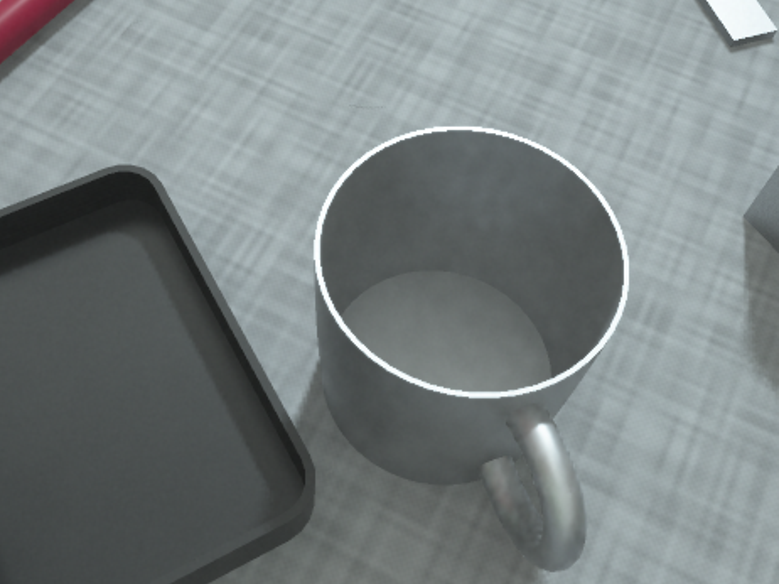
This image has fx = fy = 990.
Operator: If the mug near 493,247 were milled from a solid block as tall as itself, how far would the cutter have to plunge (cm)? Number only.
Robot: 6.8
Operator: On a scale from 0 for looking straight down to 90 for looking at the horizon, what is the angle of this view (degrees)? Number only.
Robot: 29
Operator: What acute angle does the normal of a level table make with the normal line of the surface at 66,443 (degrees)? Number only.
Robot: 0
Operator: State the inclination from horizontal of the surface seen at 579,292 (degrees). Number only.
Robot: 88
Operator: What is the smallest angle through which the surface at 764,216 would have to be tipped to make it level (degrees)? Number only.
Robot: 90
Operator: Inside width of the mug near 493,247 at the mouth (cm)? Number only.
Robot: 7.3
